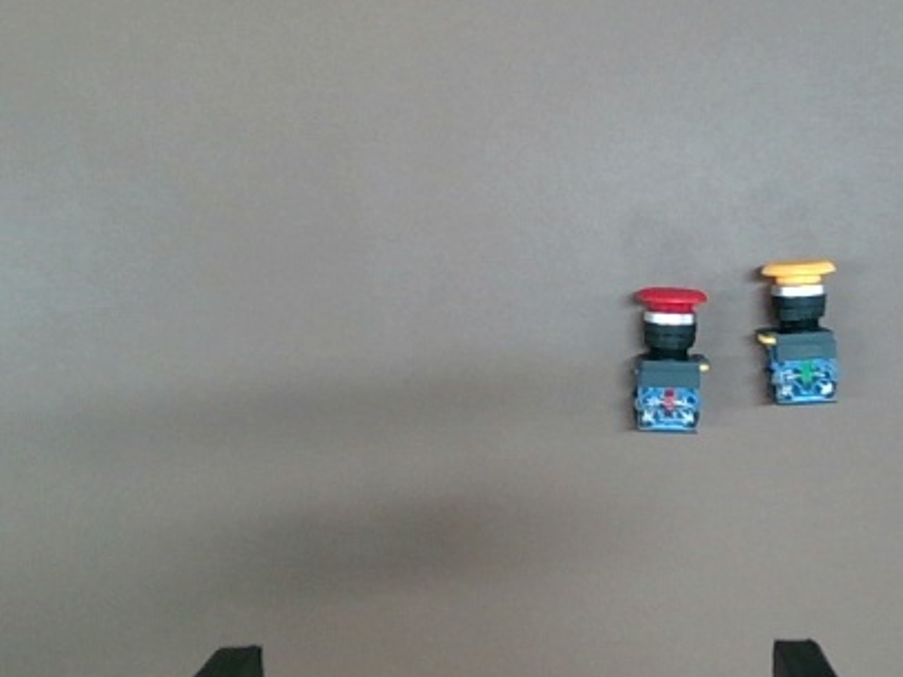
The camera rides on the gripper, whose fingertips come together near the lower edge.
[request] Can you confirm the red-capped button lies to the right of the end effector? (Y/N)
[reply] Y.
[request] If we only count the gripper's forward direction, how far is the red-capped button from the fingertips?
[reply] Around 30.6 centimeters.
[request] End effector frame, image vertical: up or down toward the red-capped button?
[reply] Up.
